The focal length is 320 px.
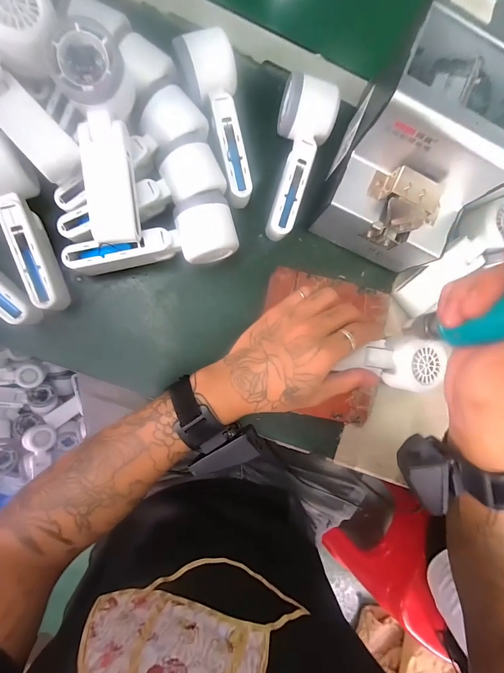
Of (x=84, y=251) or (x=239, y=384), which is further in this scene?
(x=84, y=251)

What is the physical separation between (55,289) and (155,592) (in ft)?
0.900

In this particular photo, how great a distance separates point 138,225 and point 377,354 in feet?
0.867

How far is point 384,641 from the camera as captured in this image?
1037 millimetres

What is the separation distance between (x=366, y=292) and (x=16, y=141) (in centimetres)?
34.9

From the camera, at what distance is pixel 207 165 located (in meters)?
0.322

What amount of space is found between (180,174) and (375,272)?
0.797 feet

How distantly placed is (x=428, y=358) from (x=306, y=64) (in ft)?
1.210

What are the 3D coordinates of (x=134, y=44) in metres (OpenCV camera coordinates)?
(-0.111, -0.274, 0.301)

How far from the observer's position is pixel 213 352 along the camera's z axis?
38.6 centimetres

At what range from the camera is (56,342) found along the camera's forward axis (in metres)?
0.341

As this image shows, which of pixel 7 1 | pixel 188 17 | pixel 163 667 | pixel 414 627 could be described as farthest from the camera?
pixel 414 627

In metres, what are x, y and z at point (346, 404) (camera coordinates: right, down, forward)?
(0.098, 0.071, 0.333)

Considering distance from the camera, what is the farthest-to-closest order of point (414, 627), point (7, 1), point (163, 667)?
point (414, 627) → point (7, 1) → point (163, 667)

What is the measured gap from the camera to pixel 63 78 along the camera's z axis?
0.833ft

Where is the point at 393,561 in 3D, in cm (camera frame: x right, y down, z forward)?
(32.1, 51.1, 72.7)

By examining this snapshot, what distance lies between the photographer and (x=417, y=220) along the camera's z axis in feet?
0.963

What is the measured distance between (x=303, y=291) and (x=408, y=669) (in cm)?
137.6

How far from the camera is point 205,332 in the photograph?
0.377 meters

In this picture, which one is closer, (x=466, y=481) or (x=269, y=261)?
(x=466, y=481)

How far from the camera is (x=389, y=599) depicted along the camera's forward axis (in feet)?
2.299

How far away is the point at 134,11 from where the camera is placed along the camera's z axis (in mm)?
332
